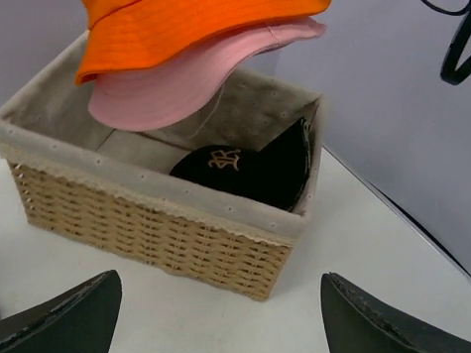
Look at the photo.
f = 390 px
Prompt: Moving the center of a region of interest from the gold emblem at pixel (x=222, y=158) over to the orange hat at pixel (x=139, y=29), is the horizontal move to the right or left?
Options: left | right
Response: left

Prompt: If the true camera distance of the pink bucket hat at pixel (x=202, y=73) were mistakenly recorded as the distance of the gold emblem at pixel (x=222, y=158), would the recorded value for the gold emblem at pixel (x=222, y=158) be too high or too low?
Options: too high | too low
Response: too low

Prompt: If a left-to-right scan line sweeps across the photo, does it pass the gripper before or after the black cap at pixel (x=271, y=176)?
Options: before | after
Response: before

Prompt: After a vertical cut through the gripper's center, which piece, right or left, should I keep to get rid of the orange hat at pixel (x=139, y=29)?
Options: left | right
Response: right

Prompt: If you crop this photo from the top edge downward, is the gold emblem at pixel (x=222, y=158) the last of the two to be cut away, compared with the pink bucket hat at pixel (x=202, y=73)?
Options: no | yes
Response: yes

